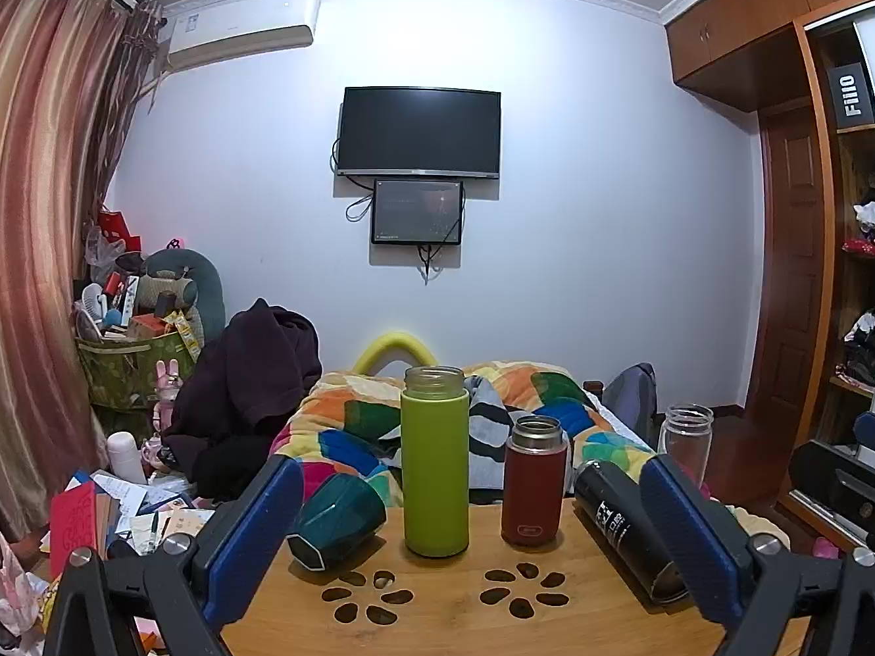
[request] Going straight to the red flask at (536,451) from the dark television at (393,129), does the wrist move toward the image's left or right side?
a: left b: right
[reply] b: right
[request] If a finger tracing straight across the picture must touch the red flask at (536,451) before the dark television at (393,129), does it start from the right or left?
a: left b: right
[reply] b: right
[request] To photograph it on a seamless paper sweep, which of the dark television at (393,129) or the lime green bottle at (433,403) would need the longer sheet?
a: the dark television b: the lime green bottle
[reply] a: the dark television
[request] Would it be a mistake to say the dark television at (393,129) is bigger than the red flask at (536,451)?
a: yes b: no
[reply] b: no
